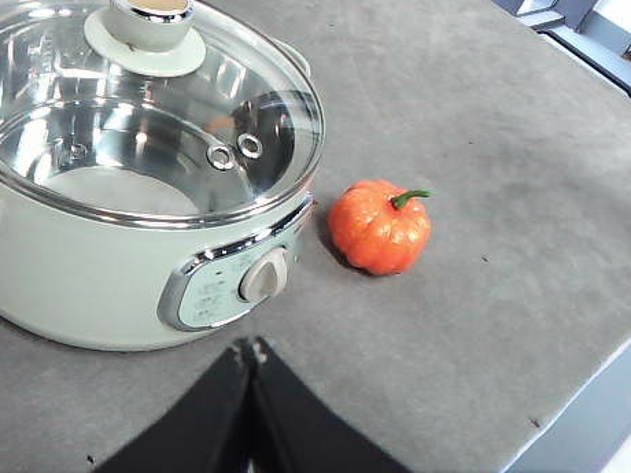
Question: From this vantage point, how far off is the pot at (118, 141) in centimeters?
Answer: 50.5

Question: left or right of the gripper, the lid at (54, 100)?
Answer: left

Question: The orange pumpkin sideways from the fingers: how far in centimeters?
Answer: right by 10.4

Question: Quick one: is the pot leftward of the tool tip? Answer yes or no.
Answer: Yes.

